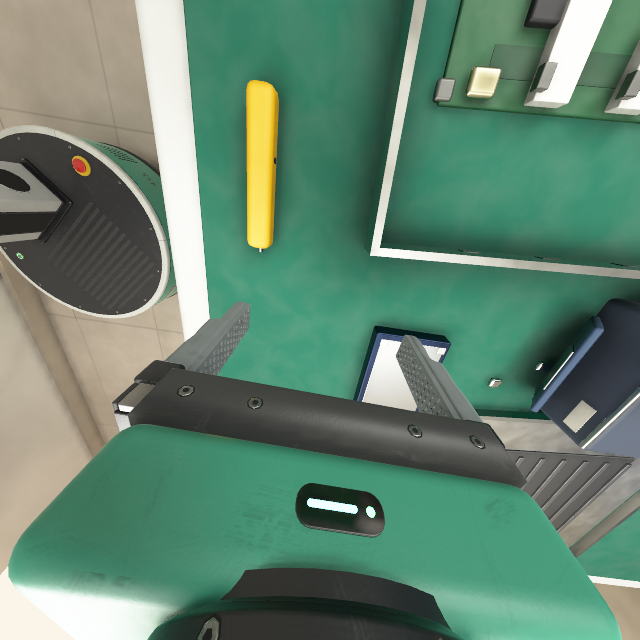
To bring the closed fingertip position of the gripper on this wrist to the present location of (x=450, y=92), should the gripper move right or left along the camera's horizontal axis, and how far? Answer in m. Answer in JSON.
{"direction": "right", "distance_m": 0.110}

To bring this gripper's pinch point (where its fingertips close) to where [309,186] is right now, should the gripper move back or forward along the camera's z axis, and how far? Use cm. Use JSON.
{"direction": "forward", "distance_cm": 7.6}

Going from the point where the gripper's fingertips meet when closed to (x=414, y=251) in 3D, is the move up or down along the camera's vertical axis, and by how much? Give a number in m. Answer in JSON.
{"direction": "up", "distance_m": 0.075}

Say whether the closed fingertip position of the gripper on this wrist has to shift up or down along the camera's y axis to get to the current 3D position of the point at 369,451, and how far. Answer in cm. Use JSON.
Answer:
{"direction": "down", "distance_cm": 2.8}

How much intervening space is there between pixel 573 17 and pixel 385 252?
0.212 meters

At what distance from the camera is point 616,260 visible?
0.261 m

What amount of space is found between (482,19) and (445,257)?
0.184 metres

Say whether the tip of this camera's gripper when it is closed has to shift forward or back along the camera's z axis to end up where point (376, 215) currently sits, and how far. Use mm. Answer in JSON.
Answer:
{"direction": "forward", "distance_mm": 47}

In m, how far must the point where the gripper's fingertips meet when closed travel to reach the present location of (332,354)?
0.177

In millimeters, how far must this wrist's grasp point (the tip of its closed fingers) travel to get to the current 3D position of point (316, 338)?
162

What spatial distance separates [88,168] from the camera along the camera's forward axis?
0.637 meters

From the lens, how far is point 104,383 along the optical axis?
137.6 centimetres

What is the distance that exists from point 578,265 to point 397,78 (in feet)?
0.786

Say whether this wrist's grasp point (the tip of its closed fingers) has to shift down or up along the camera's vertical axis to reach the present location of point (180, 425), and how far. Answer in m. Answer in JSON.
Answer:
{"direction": "down", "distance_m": 0.019}

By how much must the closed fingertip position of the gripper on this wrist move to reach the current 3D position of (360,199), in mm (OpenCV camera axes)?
(39, -138, 80)

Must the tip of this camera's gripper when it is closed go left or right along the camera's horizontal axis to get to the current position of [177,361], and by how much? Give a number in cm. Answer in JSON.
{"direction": "left", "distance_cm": 6.4}

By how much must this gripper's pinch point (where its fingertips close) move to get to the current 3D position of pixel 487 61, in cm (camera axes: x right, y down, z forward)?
(13.7, -22.7, 2.7)

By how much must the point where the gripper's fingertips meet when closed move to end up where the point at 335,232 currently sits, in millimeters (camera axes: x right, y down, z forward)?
(13, -109, 96)

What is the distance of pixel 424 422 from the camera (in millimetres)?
75

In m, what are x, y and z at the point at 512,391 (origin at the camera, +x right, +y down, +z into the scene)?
(0.300, 0.112, 0.353)
